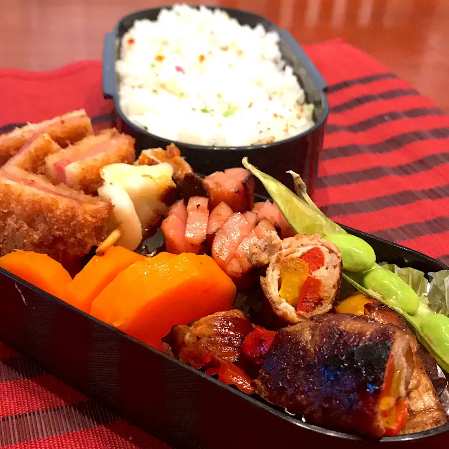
Give me the width of the sliced carrot at (163, 295), please. No need to be exact. Don't use digits.
twenty-nine millimetres

Which is nearest the camera out of the charred pork roll at (340, 374) and the breaded ham cutlet at (89, 160)?
the charred pork roll

the charred pork roll at (340, 374) how wide
No need to be exact. Don't use digits.
thirty-one millimetres

Need to know the nearer one: the black oval rice container at (230, 157) or the sliced carrot at (163, 295).
the sliced carrot

